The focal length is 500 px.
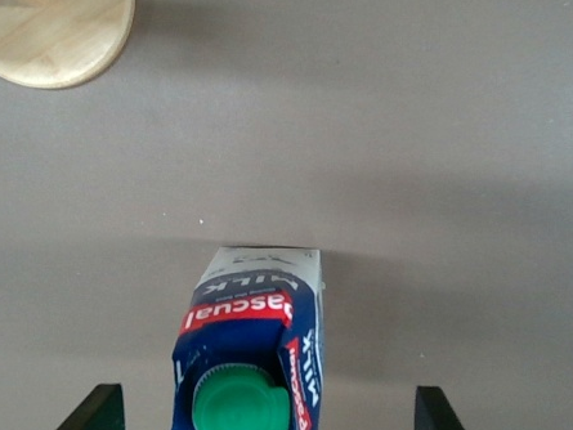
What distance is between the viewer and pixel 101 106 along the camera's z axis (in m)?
0.36

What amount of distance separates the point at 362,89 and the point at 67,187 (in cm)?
22.4

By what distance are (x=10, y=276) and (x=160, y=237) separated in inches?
4.71

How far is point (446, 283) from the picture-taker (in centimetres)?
37.3

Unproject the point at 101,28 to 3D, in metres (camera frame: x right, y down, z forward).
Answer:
(-0.124, -0.124, 0.339)

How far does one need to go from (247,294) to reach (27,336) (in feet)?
0.84

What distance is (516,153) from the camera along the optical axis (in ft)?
1.17

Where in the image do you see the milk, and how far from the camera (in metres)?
(246, 410), 0.180 metres

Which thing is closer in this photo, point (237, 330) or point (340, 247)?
point (237, 330)

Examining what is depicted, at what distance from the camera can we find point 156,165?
1.193 feet

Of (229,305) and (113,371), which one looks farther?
(113,371)

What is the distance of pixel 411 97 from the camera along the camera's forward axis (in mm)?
351

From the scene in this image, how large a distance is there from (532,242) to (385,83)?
0.529ft

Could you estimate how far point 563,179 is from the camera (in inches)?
14.08

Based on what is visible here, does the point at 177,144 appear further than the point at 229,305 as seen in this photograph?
Yes

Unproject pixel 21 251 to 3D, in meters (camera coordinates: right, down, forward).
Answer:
(-0.199, 0.028, 0.378)

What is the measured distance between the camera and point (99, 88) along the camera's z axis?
35.6cm

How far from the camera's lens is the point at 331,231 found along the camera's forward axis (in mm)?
368
